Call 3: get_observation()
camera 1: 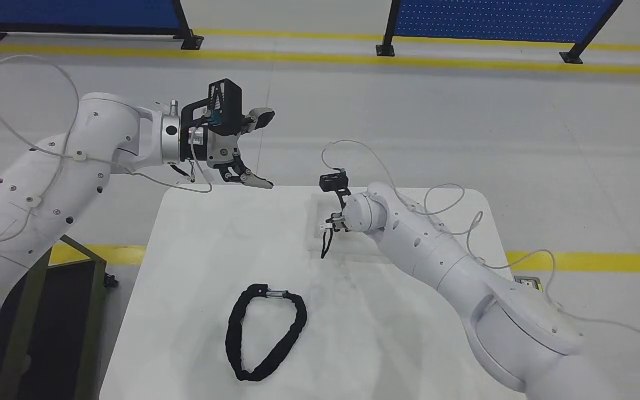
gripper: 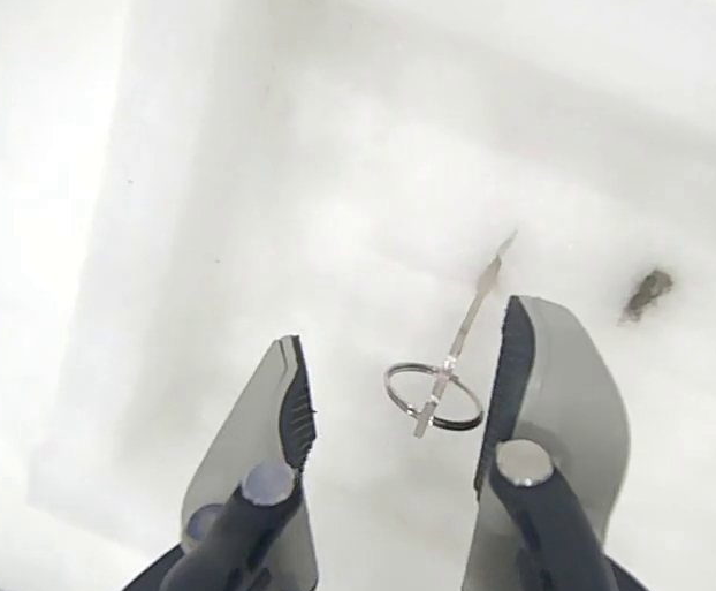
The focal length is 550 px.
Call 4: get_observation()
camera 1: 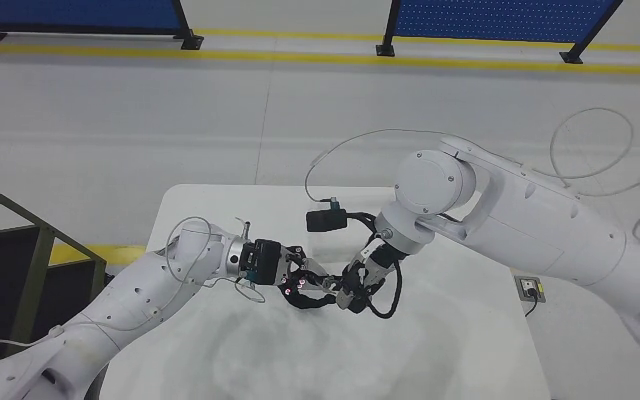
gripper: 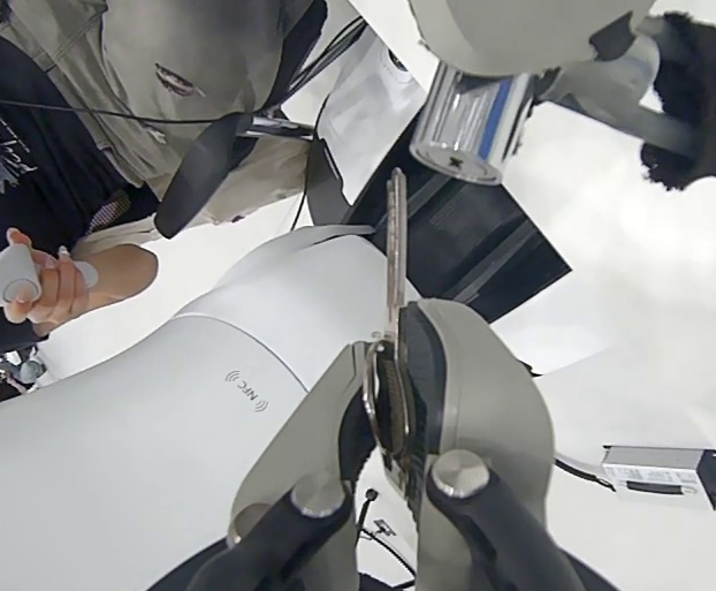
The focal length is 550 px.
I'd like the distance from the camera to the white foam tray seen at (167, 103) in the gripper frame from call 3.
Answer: Roughly 0.167 meters from the viewpoint.
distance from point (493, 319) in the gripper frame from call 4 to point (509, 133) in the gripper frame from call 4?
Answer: Roughly 0.823 meters.
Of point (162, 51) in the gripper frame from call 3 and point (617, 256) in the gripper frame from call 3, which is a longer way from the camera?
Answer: Point (162, 51) in the gripper frame from call 3 is deeper.
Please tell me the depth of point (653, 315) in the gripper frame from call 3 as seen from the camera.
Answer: Depth: 0.132 meters.
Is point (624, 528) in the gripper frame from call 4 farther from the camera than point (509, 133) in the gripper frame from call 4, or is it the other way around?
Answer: Point (624, 528) in the gripper frame from call 4 sits farther back.
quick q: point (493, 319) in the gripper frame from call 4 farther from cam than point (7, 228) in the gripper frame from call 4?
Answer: Yes
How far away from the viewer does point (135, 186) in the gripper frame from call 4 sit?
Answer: About 0.918 meters.
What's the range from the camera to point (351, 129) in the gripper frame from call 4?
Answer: I'd say 0.884 meters.
